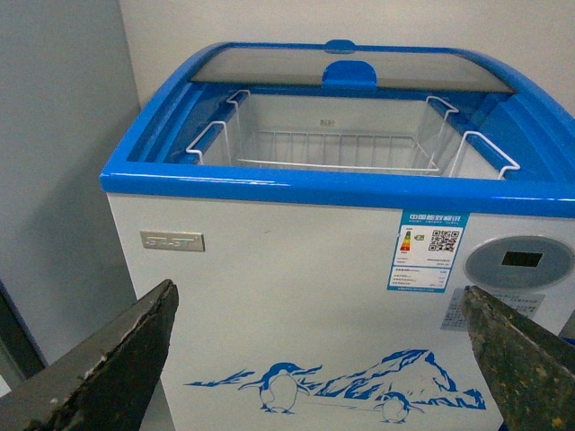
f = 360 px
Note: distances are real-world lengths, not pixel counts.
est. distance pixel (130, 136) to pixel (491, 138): 50.5 centimetres
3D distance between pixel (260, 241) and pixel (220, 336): 16.5 centimetres
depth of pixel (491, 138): 53.6 centimetres
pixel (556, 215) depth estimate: 33.4 centimetres
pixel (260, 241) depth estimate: 38.4 centimetres
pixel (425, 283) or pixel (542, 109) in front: pixel (425, 283)
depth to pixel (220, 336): 46.7 centimetres
